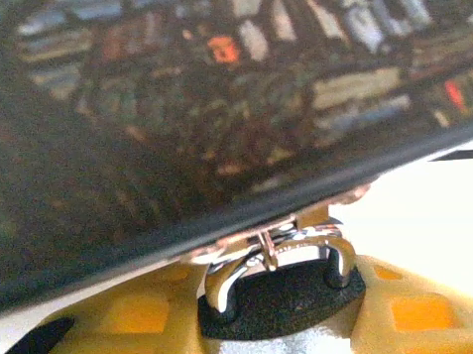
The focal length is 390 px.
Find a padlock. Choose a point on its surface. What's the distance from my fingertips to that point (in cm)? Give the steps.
Where the fingertips would meet: pixel (274, 277), depth: about 9.4 cm
Padlock: pixel (281, 290), depth: about 7.0 cm
Forward = object depth - fingertip depth = 7.0 - 9.4 = -2.4 cm
Right of the fingertips: about 0.1 cm
Down from the fingertips: about -0.6 cm
Straight-line distance = sqrt(forward^2 + right^2 + down^2) = sqrt((-2.4)^2 + 0.1^2 + (-0.6)^2) = 2.5 cm
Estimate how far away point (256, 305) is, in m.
0.069
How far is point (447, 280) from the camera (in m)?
0.135
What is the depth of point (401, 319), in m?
0.068
